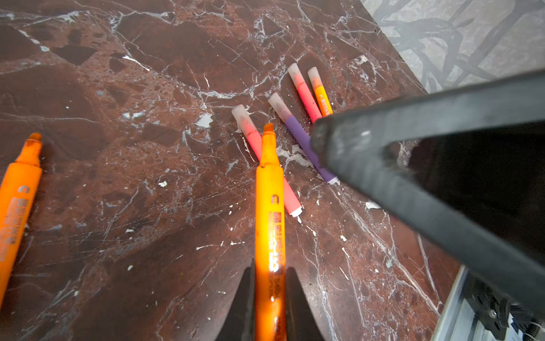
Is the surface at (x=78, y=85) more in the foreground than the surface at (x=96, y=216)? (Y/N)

N

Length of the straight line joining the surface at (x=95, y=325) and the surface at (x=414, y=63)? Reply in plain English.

Straight-line distance, the surface at (x=95, y=325) to the surface at (x=414, y=63): 77.5 cm.

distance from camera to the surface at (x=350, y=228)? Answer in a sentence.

The surface at (x=350, y=228) appears at a camera distance of 23.8 cm.

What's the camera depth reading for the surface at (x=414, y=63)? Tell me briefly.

The surface at (x=414, y=63) is at a depth of 54.8 cm.

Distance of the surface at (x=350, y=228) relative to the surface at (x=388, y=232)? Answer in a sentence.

As the crow flies, the surface at (x=388, y=232) to the surface at (x=350, y=228) is 6.7 cm.

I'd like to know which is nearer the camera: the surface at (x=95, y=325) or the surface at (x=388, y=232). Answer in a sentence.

Looking at the surface at (x=95, y=325) and the surface at (x=388, y=232), what sits nearer the lens is the surface at (x=95, y=325).

